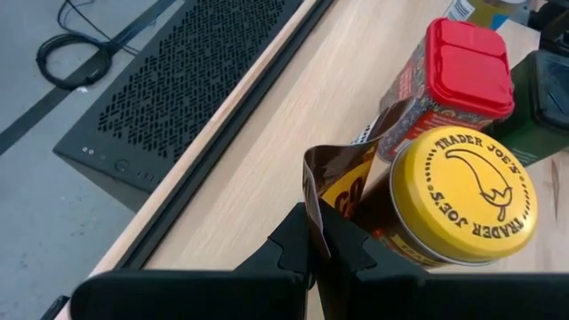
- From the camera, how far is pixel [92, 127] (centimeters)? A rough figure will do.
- Maybe 52 cm.
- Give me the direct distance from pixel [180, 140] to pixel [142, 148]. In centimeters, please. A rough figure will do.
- Looks like 7 cm.
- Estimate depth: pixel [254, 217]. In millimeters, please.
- Depth: 194 mm.
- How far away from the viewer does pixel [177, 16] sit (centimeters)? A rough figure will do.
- The depth is 66 cm.
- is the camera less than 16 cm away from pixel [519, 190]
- Yes
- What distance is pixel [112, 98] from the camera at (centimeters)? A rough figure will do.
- Somewhere near 55 cm.
